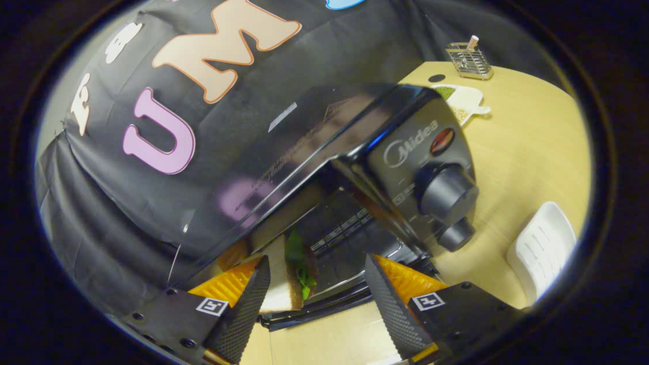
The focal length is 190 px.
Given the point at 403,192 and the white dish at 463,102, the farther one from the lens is the white dish at 463,102.
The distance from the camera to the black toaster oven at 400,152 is 3 inches.
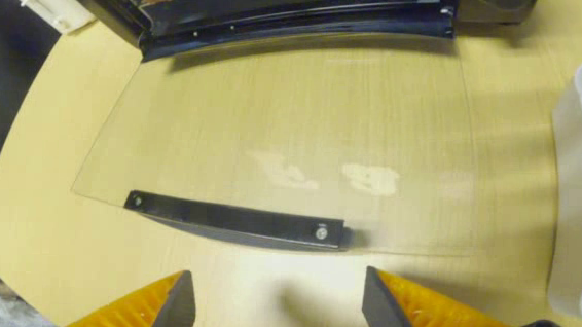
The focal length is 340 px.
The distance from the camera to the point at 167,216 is 8 inches.
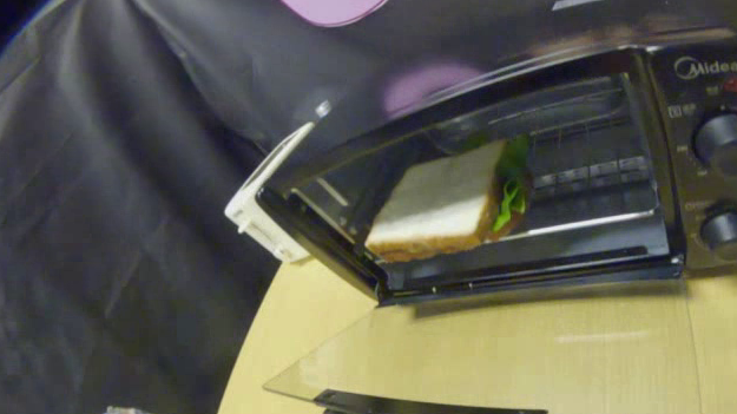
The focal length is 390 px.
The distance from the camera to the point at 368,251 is 14 inches.
